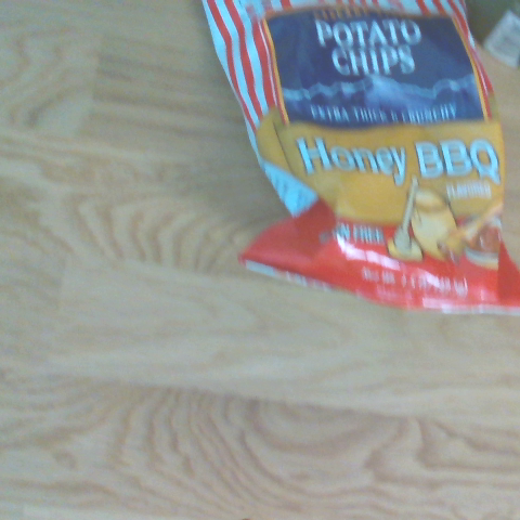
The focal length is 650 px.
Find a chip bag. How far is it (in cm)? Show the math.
Location: (364, 98)
Opposite edges: (264, 171), (501, 136)
Apparent size = sqrt((501 - 264)^2 + (171 - 136)^2) = 240 px
Actual size ≈ 10.5 cm
Distance from the camera = focal length * actual size / apparent size = 650 * 10.5 / 240 = 28.4 cm
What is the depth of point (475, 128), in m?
0.286
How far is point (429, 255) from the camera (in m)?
0.270
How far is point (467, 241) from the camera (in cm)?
27.5
